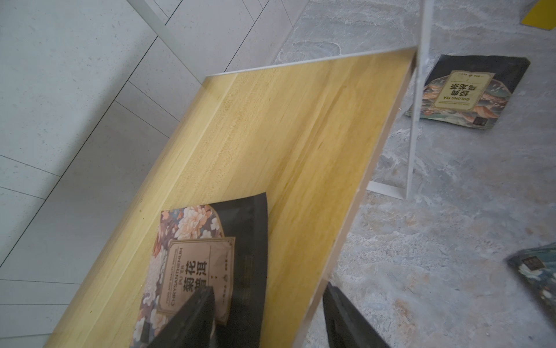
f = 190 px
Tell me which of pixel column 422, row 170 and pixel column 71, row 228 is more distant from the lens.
Pixel column 71, row 228
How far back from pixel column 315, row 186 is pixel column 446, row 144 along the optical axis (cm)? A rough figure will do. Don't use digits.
Twelve centimetres
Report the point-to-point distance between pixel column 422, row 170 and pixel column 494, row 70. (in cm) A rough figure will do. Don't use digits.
Thirteen centimetres
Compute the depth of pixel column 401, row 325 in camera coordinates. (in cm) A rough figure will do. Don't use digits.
Seventeen centimetres
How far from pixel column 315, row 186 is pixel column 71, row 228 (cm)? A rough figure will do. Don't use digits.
Forty-four centimetres
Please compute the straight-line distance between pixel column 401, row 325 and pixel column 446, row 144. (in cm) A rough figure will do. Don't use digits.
Eighteen centimetres
